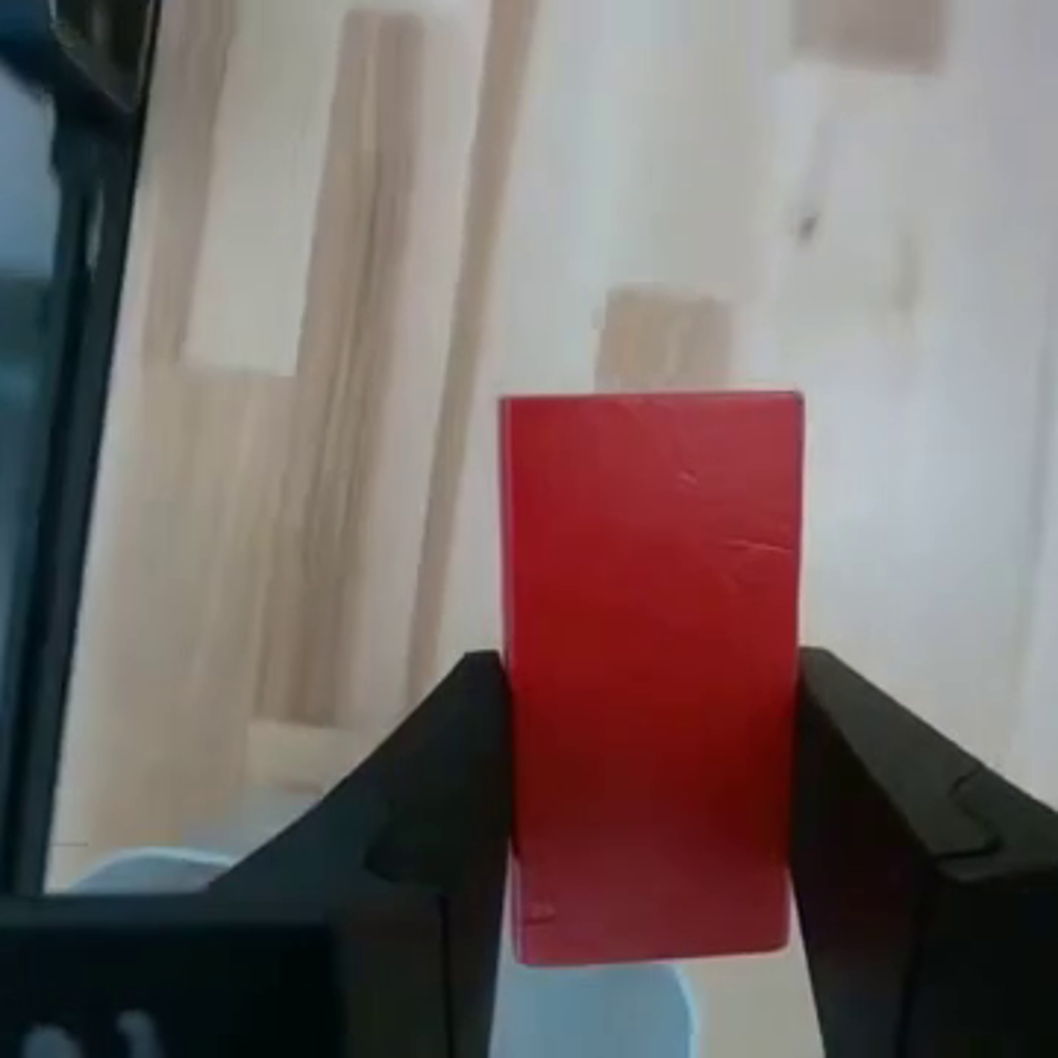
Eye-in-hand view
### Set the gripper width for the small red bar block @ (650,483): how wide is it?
0.028 m

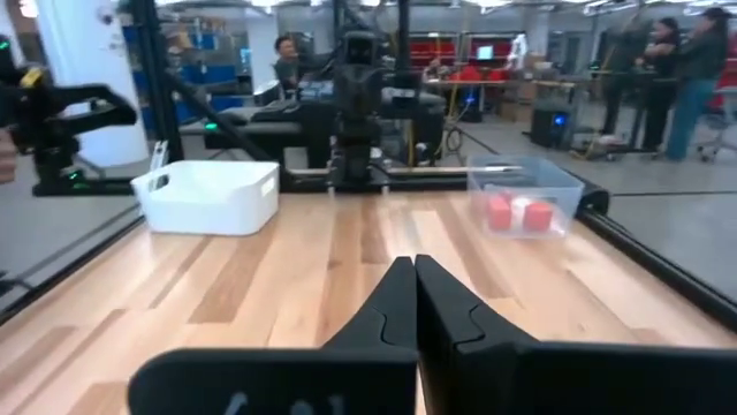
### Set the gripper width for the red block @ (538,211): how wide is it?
0.041 m

